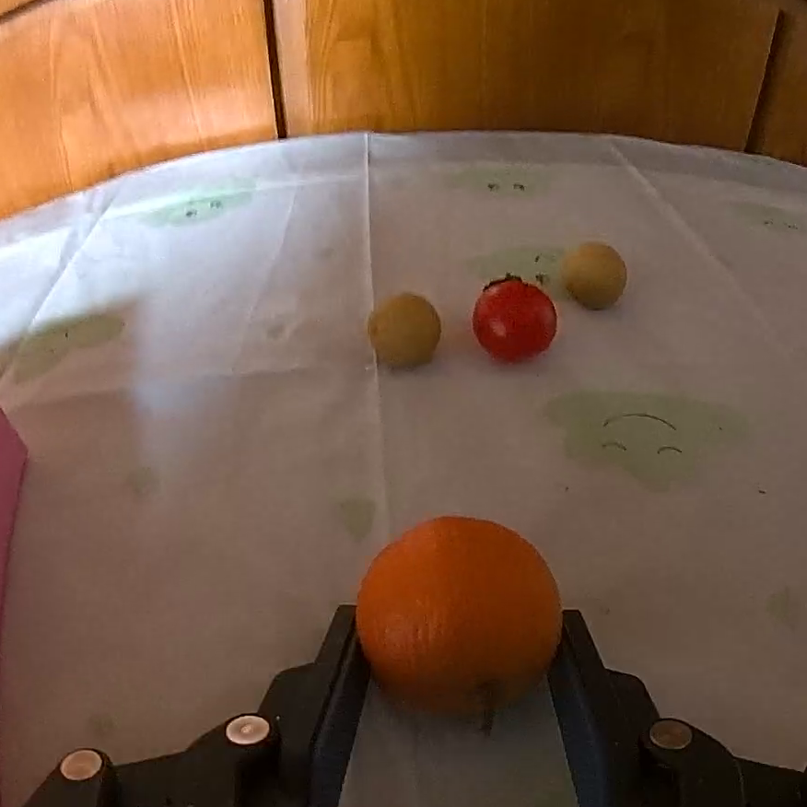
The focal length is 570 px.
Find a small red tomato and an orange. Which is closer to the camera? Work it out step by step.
Small red tomato: at (514, 317), depth ≈ 17.5 cm
Orange: at (458, 604), depth ≈ 9.2 cm
Depths: 9.2 < 17.5
Closer: orange
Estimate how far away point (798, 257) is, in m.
0.264
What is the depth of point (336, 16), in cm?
27.5
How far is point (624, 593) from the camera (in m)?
0.134
